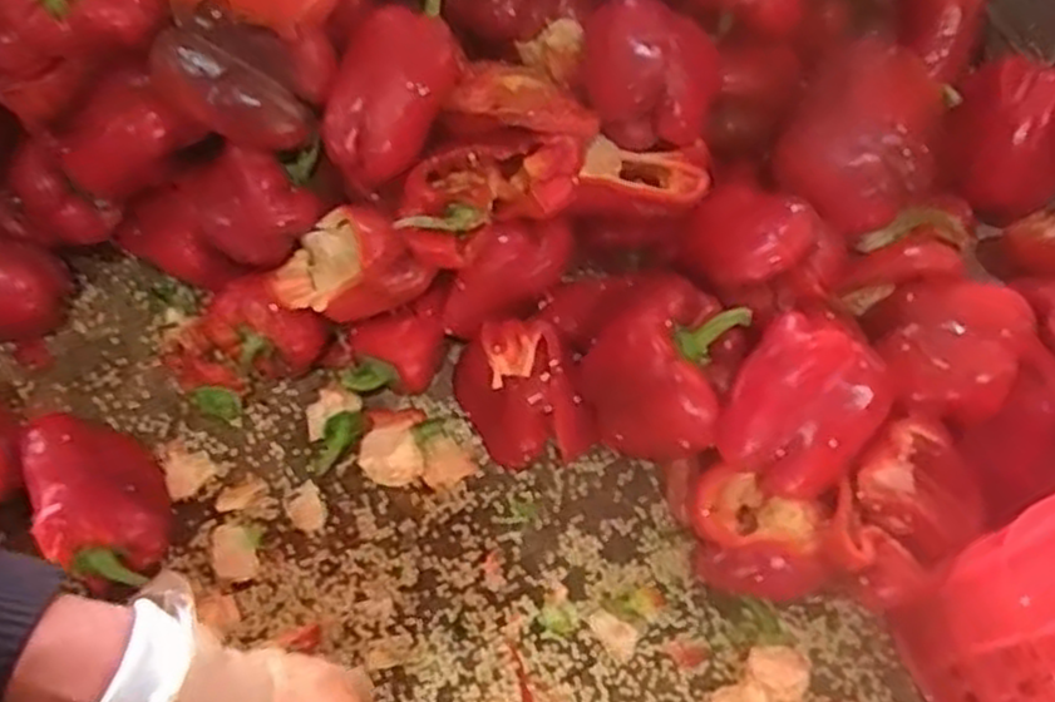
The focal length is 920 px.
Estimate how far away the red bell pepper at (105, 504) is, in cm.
63.2
